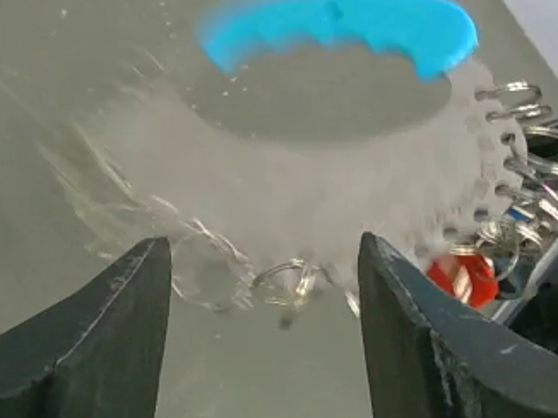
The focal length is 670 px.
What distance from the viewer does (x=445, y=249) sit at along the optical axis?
194mm

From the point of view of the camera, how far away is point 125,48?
473 millimetres

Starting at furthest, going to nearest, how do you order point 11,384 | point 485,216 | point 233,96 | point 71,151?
point 233,96 → point 71,151 → point 485,216 → point 11,384

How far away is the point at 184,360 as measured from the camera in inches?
16.67

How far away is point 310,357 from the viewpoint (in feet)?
1.545

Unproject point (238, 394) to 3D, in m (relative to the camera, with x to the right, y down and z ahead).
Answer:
(-0.026, 0.118, 0.435)

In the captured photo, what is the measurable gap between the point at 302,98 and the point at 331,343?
196mm

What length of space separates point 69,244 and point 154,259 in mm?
299

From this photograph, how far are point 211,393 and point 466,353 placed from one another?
362mm

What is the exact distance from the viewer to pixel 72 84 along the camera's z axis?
0.443 meters

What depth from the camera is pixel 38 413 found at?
0.216 ft

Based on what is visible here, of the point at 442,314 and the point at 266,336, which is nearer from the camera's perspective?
the point at 442,314

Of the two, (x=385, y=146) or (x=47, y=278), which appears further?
(x=47, y=278)

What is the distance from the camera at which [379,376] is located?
0.407 feet

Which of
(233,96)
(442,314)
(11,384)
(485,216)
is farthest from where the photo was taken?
(233,96)

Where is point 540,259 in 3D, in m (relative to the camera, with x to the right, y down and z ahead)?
(0.239, 0.046, 0.625)

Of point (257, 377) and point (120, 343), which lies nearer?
point (120, 343)

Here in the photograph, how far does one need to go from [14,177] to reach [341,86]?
0.285 metres

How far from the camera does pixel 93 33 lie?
46.3cm

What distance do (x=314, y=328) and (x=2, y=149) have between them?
241 mm

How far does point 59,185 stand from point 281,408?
20.4 centimetres

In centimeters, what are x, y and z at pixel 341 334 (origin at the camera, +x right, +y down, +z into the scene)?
(4.5, 9.0, 49.0)

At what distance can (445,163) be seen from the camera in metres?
0.204
